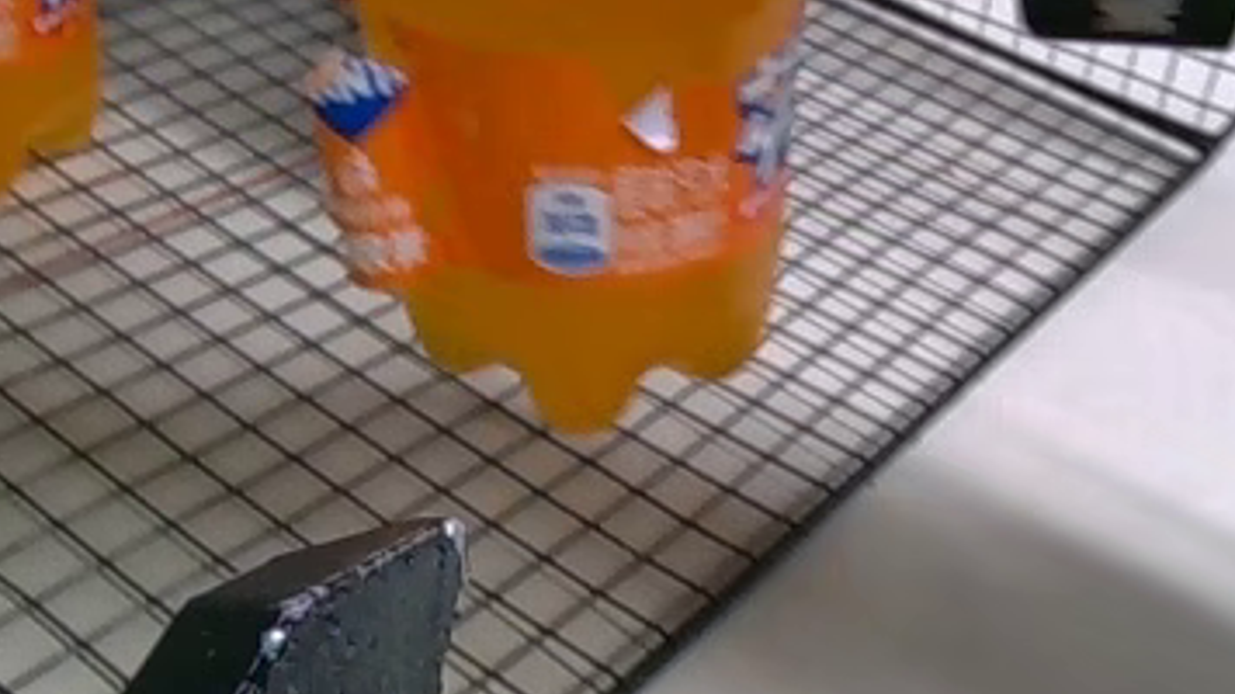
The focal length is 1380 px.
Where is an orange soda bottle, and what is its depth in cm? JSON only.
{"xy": [598, 71], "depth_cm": 18.9}
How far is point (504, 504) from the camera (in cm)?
24.7
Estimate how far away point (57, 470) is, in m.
0.24
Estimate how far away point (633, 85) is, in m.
0.19
